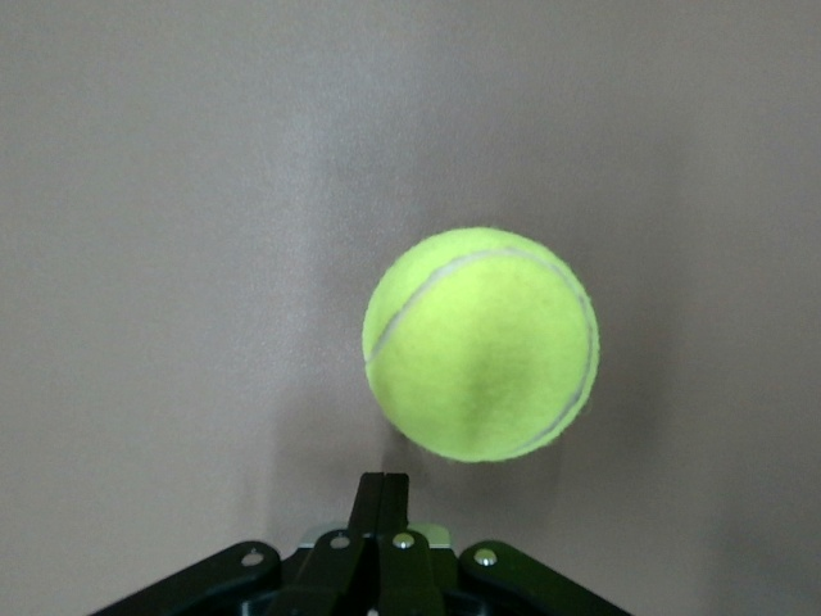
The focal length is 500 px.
The physical width of the yellow-green tennis ball comes out to 6.5 cm.
The distance from the camera to the yellow-green tennis ball comes out to 12.7 cm.
